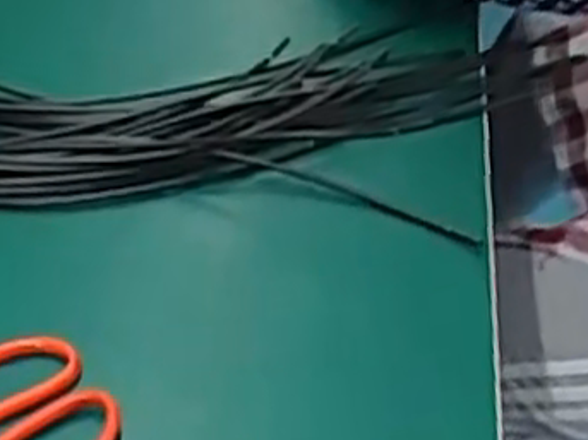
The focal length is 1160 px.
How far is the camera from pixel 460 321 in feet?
1.75

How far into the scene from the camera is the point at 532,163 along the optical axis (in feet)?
3.80

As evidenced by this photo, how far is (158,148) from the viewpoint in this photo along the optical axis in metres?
0.59

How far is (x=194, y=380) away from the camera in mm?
509

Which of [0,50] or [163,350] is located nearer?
[163,350]

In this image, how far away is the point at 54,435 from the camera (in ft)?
1.52

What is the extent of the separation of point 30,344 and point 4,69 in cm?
36.2

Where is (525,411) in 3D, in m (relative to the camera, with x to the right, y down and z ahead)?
(0.152, 0.128, 0.808)

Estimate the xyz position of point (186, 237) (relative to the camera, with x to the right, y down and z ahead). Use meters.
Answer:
(-0.052, 0.008, 0.556)

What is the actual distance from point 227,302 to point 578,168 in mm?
675

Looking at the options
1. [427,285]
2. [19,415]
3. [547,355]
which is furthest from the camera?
[547,355]

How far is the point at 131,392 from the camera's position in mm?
496

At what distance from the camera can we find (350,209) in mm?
575

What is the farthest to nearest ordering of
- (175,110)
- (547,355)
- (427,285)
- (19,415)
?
(547,355), (175,110), (427,285), (19,415)

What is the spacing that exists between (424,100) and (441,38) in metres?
0.04

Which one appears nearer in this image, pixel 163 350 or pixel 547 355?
pixel 163 350

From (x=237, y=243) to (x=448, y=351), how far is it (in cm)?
10.8

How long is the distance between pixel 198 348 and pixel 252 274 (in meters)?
0.05

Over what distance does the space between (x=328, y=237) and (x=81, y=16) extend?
0.30m

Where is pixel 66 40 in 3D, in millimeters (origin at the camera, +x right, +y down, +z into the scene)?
(-156, -124, 785)

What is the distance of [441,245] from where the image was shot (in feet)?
1.83

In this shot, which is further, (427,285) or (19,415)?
(427,285)

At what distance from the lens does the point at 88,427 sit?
1.529 ft
